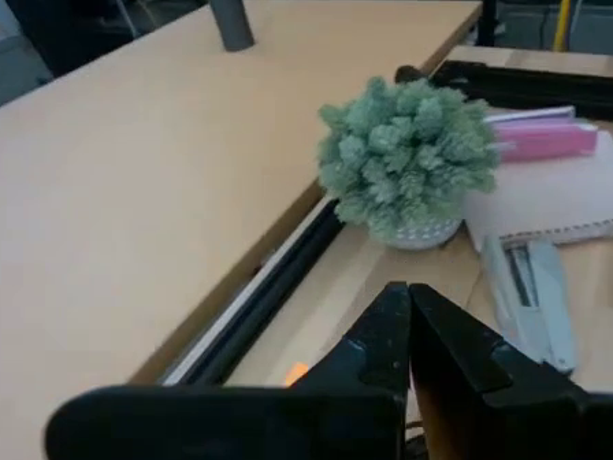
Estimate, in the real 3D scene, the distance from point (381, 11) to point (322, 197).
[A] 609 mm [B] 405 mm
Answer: A
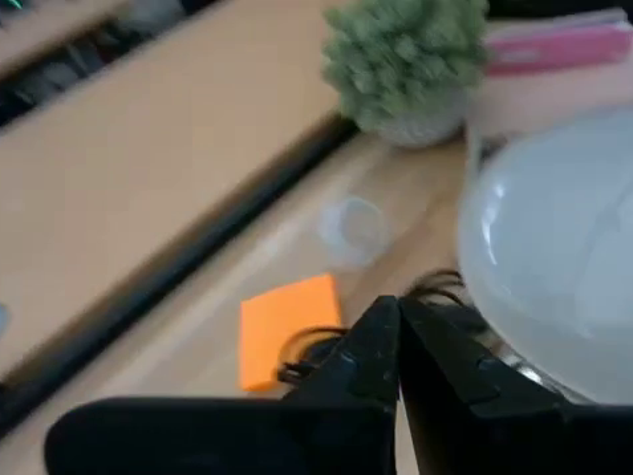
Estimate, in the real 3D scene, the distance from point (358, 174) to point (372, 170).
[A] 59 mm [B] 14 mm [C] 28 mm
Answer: B
